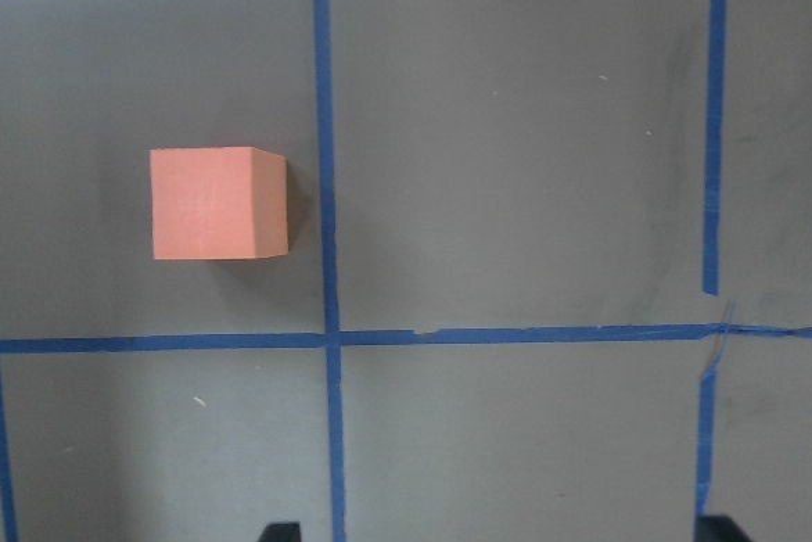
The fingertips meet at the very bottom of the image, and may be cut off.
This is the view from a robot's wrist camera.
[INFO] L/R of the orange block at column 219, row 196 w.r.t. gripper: left
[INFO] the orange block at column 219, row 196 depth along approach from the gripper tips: 8.2 inches
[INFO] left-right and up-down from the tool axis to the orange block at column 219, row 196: left: 5.5 inches, then up: 3.8 inches
